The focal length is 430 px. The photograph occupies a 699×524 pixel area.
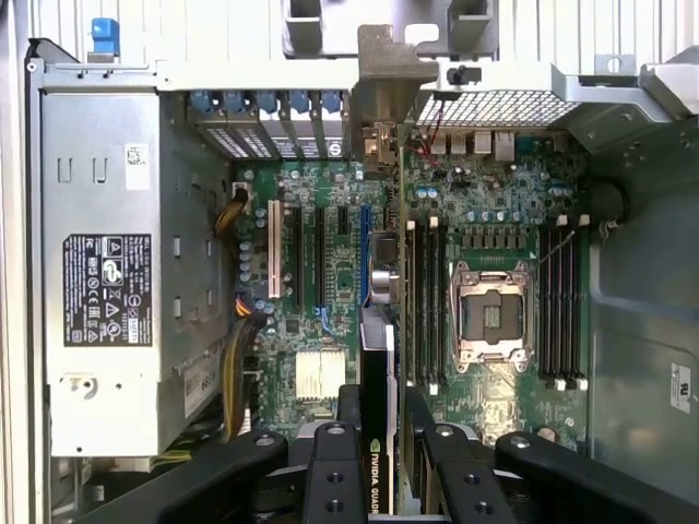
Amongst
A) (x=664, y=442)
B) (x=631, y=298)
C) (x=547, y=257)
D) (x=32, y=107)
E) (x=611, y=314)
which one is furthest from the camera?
(x=547, y=257)

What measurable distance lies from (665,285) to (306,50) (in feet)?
1.166

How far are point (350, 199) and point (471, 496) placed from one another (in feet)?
1.068

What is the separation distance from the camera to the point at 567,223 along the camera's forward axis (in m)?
0.389

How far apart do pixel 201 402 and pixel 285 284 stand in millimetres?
121

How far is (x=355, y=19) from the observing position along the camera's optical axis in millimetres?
400

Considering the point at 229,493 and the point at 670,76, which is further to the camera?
the point at 670,76

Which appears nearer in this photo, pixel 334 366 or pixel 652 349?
pixel 652 349

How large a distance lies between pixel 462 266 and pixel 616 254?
0.128 metres

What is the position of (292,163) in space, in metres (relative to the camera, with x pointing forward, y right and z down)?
(0.389, -0.052, -0.093)

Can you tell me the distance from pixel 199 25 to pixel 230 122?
0.189m

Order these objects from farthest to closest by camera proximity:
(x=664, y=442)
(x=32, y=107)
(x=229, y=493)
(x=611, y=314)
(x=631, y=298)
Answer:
(x=611, y=314)
(x=631, y=298)
(x=664, y=442)
(x=32, y=107)
(x=229, y=493)

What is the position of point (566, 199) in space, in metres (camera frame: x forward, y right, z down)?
(0.394, 0.199, -0.062)

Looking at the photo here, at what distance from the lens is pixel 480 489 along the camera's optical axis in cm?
8.4

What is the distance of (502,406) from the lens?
397mm

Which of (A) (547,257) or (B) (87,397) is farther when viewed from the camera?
(A) (547,257)

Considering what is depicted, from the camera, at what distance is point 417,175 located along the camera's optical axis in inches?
15.30

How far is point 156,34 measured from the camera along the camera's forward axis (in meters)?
0.399

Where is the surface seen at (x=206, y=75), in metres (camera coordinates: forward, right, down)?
(0.238, -0.079, -0.106)

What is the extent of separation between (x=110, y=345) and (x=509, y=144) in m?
0.331

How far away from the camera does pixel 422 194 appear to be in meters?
0.385

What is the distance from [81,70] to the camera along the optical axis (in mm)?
239

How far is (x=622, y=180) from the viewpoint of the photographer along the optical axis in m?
0.352
